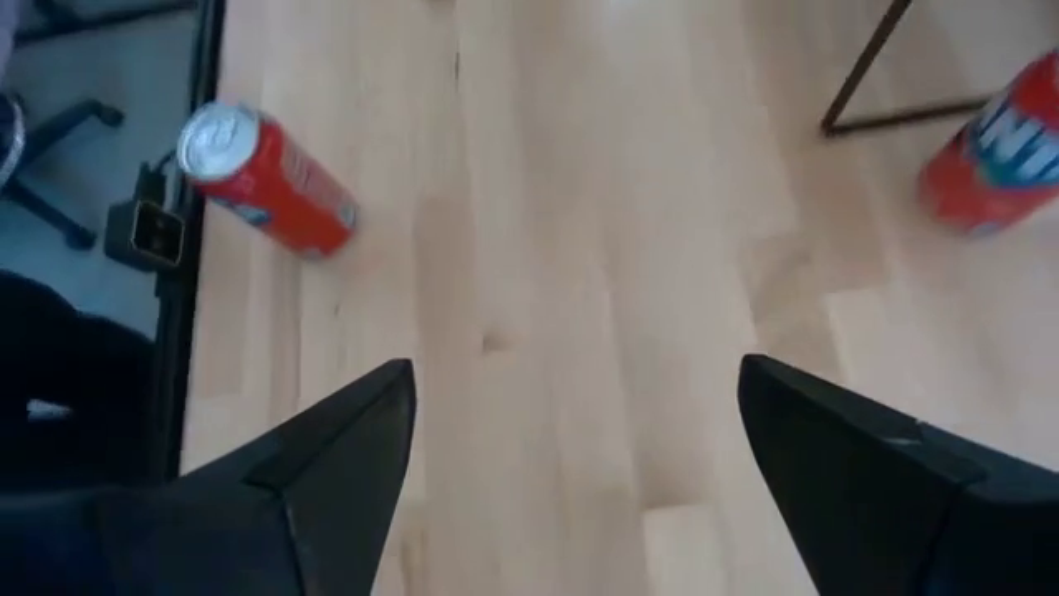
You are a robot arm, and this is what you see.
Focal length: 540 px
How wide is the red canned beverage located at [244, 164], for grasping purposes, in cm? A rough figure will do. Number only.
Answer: 6
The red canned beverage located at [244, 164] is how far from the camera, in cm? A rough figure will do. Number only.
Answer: 31
